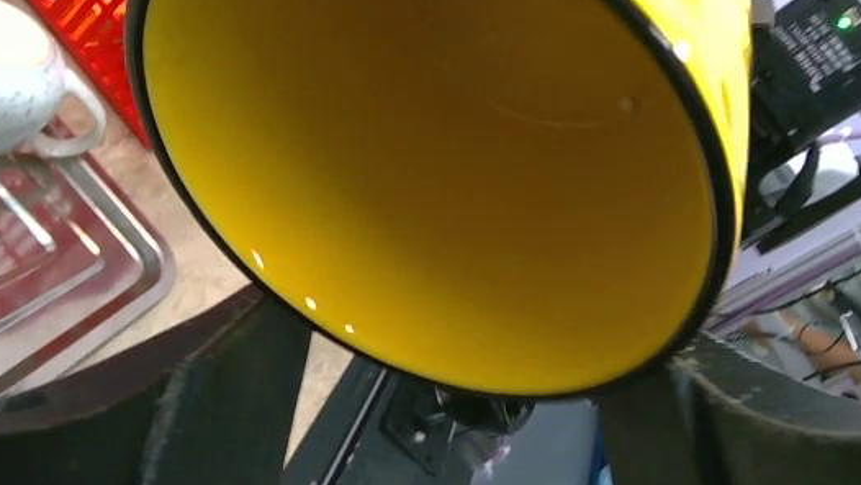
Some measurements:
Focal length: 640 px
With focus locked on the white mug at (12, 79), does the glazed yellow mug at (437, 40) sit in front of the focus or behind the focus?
In front of the focus

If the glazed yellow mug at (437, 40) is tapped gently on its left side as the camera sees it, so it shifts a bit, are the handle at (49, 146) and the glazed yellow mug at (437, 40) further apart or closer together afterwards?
Further apart

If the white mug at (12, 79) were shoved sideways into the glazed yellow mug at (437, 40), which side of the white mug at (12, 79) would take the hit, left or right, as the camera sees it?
Right

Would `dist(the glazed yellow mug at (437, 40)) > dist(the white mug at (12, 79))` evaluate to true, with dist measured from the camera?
No

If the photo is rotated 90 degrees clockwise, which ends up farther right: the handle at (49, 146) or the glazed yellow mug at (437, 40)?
The glazed yellow mug

